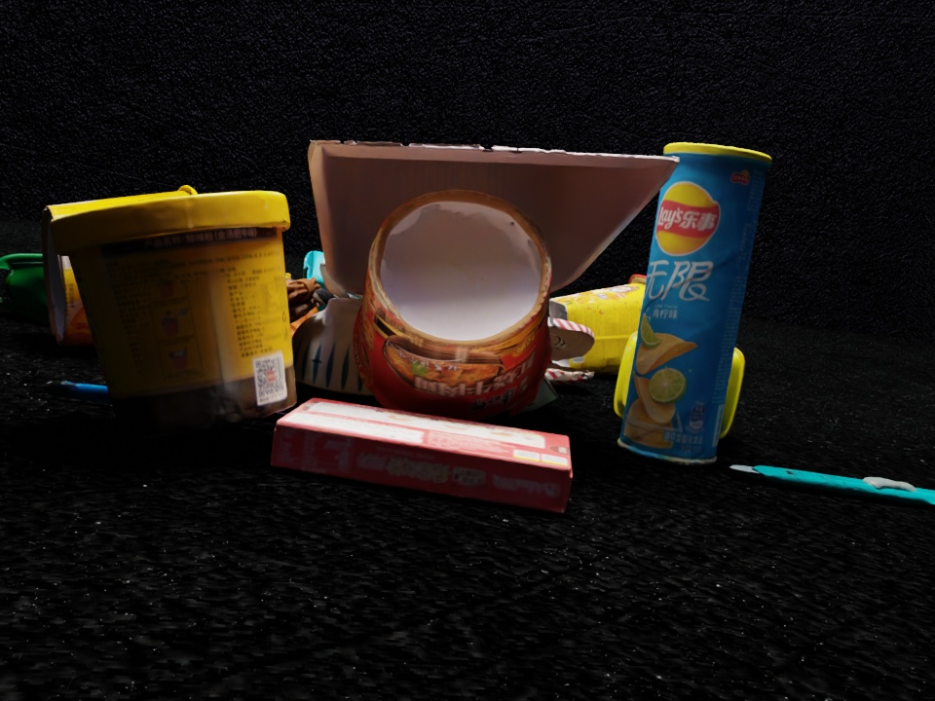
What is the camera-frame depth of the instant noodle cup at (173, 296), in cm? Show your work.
Opposite edges: (50, 223), (290, 223)
Real size across the view ≈ 12.7 cm
Size in pixels = 290 − 50 = 240 px
Focal length ≈ 890 px
Depth = focal length × real size ÷ size in pixels = 890 × 12.7 ÷ 240 = 47.1 cm
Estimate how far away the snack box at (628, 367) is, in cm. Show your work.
Opposite edges: (618, 369), (740, 395)
Real size across the view ≈ 9.7 cm
Size in pixels = √((740 − 618)² + (395 − 369)²) = 125 px
Depth = focal length × real size ÷ size in pixels = 890 × 9.7 ÷ 125 = 69.1 cm
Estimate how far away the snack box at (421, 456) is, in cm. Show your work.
Opposite edges: (275, 427), (573, 477)
Real size across the view ≈ 16.3 cm
Size in pixels = √((573 − 275)² + (477 − 427)²) = 302 px
Depth = focal length × real size ÷ size in pixels = 890 × 16.3 ÷ 302 = 48.0 cm
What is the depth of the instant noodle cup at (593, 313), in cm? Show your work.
Opposite edges: (599, 288), (599, 374)
Real size across the view ≈ 9.5 cm
Size in pixels = 374 − 288 = 86 px
Depth = focal length × real size ÷ size in pixels = 890 × 9.5 ÷ 86 = 98.3 cm
